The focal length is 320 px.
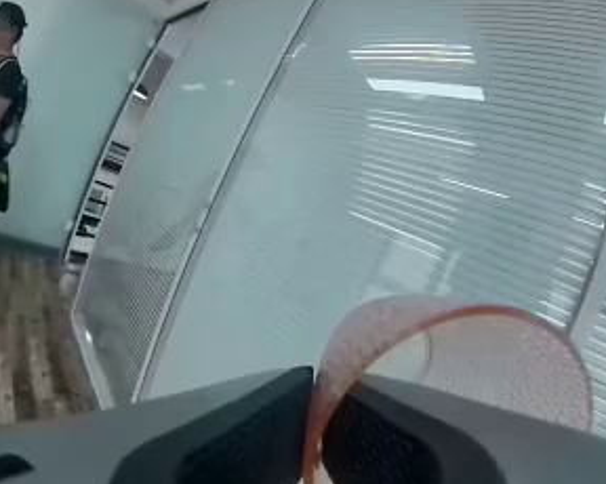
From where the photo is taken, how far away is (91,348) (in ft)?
5.30

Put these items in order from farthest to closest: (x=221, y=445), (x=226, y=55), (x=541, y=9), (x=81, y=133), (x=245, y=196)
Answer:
(x=81, y=133) > (x=226, y=55) > (x=245, y=196) > (x=541, y=9) > (x=221, y=445)

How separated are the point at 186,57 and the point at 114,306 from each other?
1.48 m

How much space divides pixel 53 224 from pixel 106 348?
1626 millimetres

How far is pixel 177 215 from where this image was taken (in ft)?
4.21

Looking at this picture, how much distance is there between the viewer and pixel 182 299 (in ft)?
3.82

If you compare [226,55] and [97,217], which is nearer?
[226,55]

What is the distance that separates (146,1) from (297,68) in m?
2.32

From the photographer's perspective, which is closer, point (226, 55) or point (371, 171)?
point (371, 171)

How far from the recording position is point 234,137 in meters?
1.17

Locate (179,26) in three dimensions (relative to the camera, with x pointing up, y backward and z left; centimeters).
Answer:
(185.2, -233.4, 110.2)

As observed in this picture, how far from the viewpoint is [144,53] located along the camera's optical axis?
2.40 metres

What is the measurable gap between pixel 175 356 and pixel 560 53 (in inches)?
58.76

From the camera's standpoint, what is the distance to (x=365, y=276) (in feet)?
2.42

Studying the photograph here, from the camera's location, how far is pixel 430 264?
0.65 m

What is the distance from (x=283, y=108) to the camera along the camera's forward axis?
3.447ft

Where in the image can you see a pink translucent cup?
(468, 369)

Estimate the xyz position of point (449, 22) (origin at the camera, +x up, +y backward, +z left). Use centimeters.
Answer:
(61.6, -71.8, -40.7)
